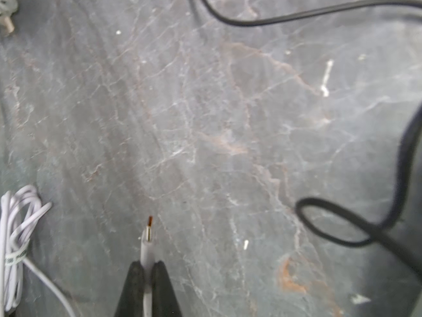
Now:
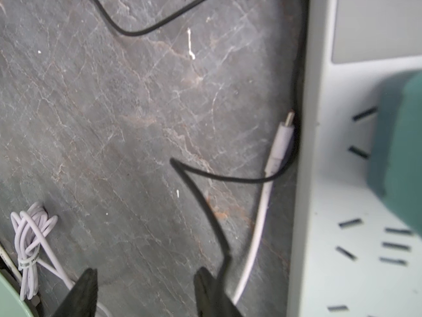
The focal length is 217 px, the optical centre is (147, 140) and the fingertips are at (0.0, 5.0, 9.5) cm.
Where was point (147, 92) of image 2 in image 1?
[247, 116]
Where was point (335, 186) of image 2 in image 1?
out of view
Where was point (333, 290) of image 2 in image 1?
out of view
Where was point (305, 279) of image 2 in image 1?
out of view
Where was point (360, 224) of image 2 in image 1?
out of view
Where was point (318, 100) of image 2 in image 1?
out of view
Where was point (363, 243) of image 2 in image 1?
out of view
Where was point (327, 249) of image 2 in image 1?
out of view
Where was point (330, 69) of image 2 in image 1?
out of view
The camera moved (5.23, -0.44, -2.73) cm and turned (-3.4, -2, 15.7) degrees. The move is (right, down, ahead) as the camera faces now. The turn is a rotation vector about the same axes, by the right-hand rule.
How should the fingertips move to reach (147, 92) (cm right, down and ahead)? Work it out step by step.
Same point in image 1: (247, 116)
Lens distortion: small
With the camera's turn undone = (247, 116) rotated by (3.4, 2, -15.7) degrees = (245, 74)
Disparity in x = 245 − 147 = 98 px
Pixels from centre = 245 − 147 = 98 px
Depth = (focal length × move right − pixels from centre × move ahead) / disparity = (217 × 5.23 − 98 × (-2.73)) / 98 = (1134.91 − (-267.54)) / 98 = 1402.45 / 98 = 14.3 cm
Right of the camera ≈ 0.0 cm
Down from the camera ≈ -3.0 cm
From the fingertips = (right, down, depth) − fingertips = (0.0, -3.0, 14.3) − (0.0, 5.0, 9.5) = (0.0, -8.0, 4.8) cm
Between the fingers? no
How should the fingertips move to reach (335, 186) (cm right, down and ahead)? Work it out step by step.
Same point in image 1: out of view, so can't triangulate
Depth ≈ 8.7 cm
Right of the camera ≈ 7.6 cm
Down from the camera ≈ 1.7 cm
From the fingertips = (right, down, depth) − fingertips = (7.6, 1.7, 8.7) − (0.0, 5.0, 9.5) = (7.6, -3.3, -0.8) cm
Between the fingers? no
